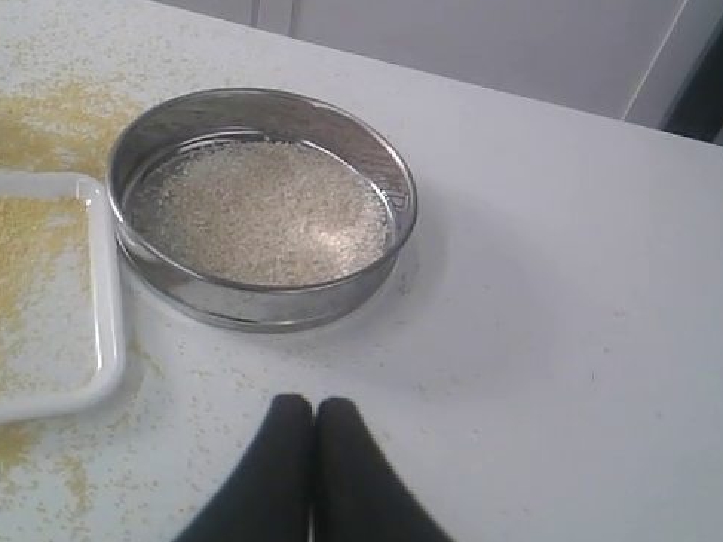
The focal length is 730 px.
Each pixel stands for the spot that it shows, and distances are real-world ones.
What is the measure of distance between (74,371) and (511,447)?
256 millimetres

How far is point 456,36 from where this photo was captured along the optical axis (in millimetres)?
1086

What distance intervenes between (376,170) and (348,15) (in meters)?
0.608

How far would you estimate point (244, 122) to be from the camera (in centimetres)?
56.6

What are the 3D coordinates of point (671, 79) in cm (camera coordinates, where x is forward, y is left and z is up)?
(111.8, -45.7, 28.4)

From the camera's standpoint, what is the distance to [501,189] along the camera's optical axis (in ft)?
1.974

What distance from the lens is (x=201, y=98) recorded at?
0.537 m

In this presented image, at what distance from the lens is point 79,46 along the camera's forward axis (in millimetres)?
629

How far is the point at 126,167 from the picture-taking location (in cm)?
49.6

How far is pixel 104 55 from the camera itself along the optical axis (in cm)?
62.6

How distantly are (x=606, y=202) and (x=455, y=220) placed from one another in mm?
138

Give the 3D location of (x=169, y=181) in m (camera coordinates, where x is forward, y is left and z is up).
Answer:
(0.522, 0.139, 0.065)

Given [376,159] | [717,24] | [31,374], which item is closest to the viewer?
[31,374]

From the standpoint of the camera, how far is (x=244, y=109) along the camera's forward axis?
0.559 metres

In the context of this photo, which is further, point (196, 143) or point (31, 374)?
point (196, 143)

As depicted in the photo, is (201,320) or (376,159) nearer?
(201,320)

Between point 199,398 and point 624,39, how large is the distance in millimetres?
903

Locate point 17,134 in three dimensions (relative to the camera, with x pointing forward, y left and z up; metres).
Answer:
(0.539, 0.260, 0.103)

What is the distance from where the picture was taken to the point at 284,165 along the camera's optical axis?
0.558 m

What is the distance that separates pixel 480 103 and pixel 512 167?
9.0cm

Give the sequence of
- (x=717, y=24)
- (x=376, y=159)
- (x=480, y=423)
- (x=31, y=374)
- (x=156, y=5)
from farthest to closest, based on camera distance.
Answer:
1. (x=717, y=24)
2. (x=156, y=5)
3. (x=376, y=159)
4. (x=480, y=423)
5. (x=31, y=374)

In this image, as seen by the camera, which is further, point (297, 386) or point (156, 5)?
point (156, 5)

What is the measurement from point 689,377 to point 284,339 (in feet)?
0.875
